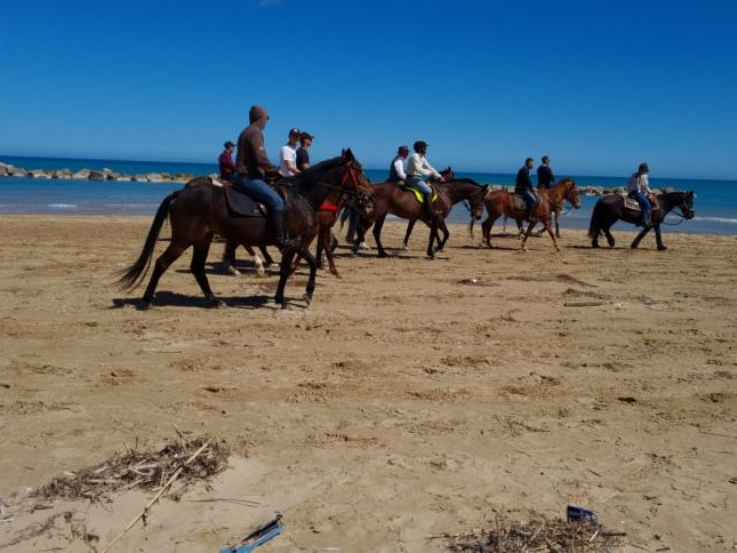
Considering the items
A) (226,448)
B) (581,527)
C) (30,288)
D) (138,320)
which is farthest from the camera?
(30,288)

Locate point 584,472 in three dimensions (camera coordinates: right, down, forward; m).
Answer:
(1.49, 1.35, 4.46)

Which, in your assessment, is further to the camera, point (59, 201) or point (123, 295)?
point (59, 201)

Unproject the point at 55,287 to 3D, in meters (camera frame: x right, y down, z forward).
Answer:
(-4.75, 0.16, 10.16)

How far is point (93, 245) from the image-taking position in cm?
1556

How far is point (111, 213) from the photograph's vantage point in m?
28.3

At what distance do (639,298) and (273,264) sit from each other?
6.82 meters

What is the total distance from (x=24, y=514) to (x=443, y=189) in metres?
13.3

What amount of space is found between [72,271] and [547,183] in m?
14.1

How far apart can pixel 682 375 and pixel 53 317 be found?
24.3 feet

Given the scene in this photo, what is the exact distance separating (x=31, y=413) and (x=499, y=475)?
3.70 meters

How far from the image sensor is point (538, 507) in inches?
157

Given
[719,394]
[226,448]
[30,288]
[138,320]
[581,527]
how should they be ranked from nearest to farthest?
[581,527] < [226,448] < [719,394] < [138,320] < [30,288]

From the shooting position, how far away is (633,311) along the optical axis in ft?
31.1

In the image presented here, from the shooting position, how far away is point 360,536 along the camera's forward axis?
3.72 m

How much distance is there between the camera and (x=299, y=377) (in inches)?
250

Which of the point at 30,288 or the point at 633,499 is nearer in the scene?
the point at 633,499

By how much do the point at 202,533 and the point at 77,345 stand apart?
4.20 m

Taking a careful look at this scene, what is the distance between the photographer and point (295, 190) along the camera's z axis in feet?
31.9

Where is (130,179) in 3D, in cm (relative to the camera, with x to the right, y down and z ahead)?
(-2331, -949, 6542)

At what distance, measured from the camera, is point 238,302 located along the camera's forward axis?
9641mm

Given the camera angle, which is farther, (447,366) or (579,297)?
(579,297)

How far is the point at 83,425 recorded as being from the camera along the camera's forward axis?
512 cm
